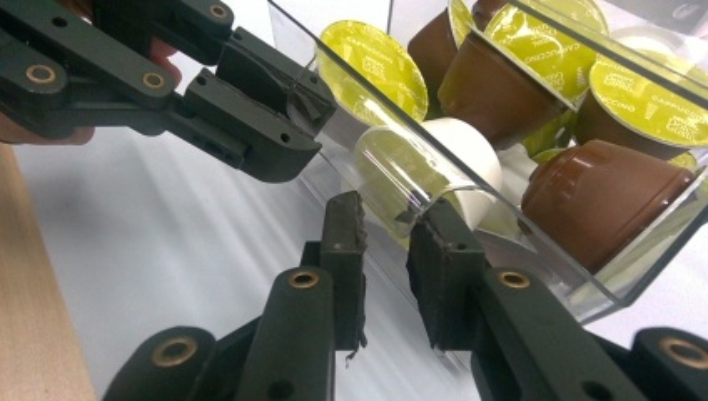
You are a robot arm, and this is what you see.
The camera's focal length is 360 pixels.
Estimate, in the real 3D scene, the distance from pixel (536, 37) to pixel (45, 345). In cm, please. 27.0 cm
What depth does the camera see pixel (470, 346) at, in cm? 7.3 cm
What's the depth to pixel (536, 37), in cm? 14.8 cm
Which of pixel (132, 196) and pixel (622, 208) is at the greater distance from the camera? pixel (132, 196)
